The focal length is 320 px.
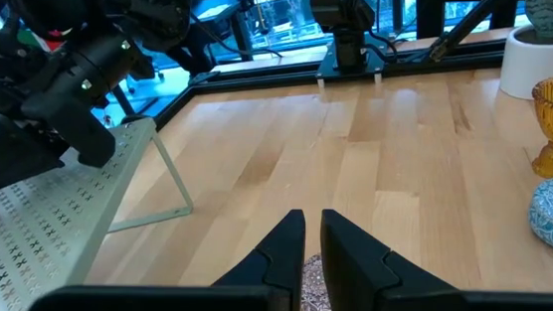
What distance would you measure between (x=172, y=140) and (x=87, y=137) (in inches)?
14.96

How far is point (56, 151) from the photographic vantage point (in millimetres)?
269

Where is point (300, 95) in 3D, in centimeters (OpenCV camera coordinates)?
(4.8, -11.7, 63.8)

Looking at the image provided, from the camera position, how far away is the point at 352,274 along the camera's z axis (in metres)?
0.070

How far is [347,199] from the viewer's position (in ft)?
1.246

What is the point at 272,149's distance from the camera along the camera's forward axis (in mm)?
507

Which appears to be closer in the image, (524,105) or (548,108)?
(548,108)

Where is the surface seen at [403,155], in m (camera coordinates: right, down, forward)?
(0.166, 0.000, 0.420)

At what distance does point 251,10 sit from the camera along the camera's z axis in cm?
246.7

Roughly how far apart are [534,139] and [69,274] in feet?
1.608

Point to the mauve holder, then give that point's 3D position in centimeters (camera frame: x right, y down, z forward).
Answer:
(317,295), at (3.6, 12.3, 27.6)

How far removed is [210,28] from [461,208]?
2.026 meters

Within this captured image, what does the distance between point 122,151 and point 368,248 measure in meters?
0.290

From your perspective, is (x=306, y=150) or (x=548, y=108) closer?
(x=548, y=108)

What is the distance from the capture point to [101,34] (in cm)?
31.0

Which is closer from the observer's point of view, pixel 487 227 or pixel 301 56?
pixel 487 227

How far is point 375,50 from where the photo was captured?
646 millimetres

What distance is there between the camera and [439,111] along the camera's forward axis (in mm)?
483
